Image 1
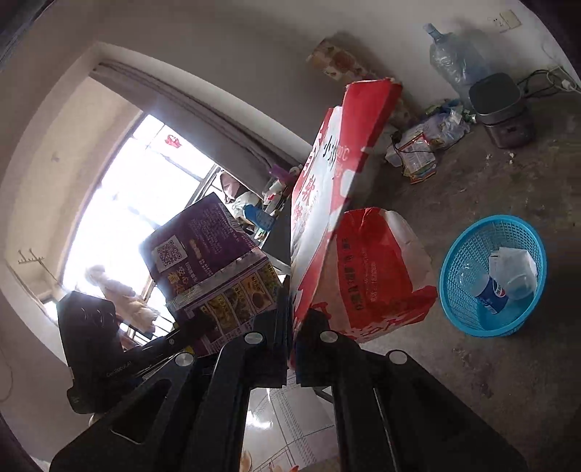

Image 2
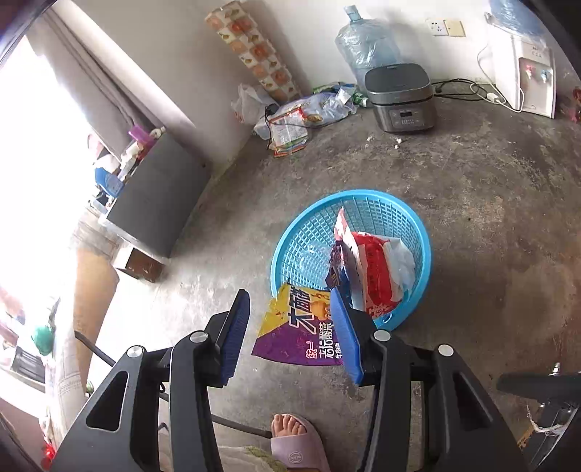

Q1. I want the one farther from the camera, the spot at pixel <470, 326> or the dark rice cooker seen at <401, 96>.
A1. the dark rice cooker seen at <401, 96>

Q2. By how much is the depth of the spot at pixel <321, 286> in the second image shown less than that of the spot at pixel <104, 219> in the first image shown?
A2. 1.72 m

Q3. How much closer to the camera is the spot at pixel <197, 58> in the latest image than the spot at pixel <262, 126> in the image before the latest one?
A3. 0.39 m

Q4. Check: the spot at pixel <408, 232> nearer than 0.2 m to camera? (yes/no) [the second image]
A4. no

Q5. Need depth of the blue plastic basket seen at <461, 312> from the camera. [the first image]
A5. 0.34 m

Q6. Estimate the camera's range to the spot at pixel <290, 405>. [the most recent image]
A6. 0.42 m

